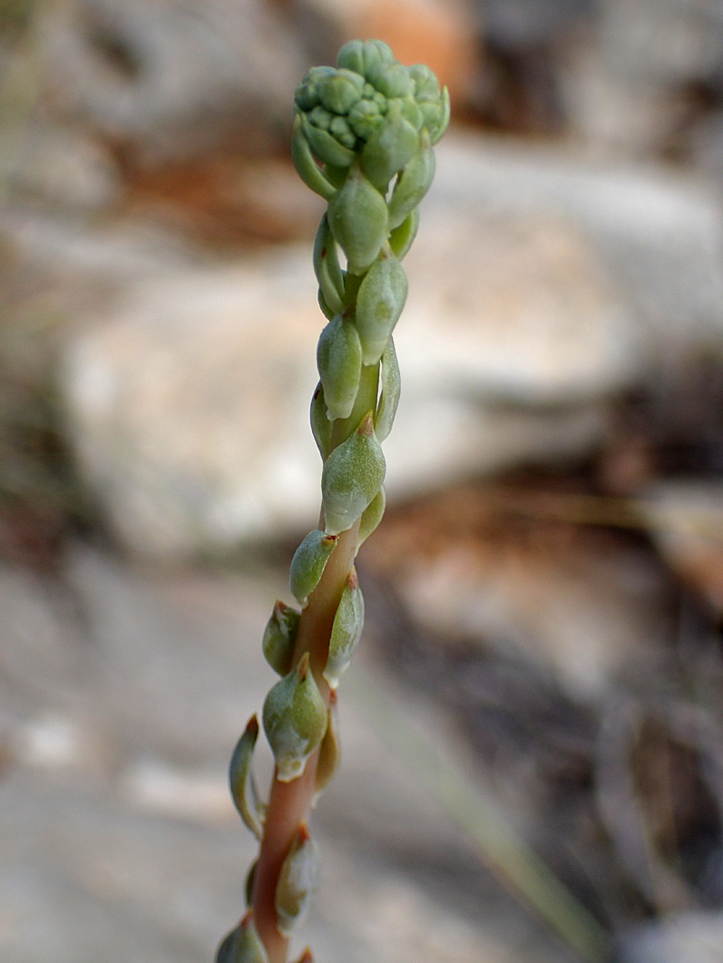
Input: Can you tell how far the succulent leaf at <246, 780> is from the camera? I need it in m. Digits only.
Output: 0.112
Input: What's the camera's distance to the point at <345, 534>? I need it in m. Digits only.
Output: 0.102
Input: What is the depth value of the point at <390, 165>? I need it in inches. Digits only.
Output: 3.7
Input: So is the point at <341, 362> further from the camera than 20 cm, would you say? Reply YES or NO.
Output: NO
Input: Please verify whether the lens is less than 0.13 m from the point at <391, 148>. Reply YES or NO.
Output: YES
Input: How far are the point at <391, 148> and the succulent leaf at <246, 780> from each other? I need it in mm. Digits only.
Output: 54
